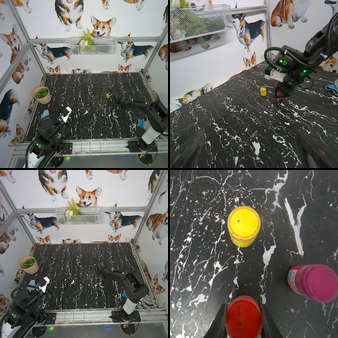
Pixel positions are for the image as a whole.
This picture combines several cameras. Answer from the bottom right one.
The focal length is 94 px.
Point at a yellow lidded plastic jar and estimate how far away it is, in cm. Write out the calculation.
Pixel: (244, 225)
Edges: (228, 231), (260, 221)
Apparent span = √((260 − 228)² + (231 − 221)²) = 34 px
Physical span ≈ 3.3 cm
Depth = focal length × physical span / apparent span = 94 × 3.3 / 34 = 9.1 cm
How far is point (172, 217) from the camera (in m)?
0.12
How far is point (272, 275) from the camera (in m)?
0.12
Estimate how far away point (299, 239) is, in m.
0.13
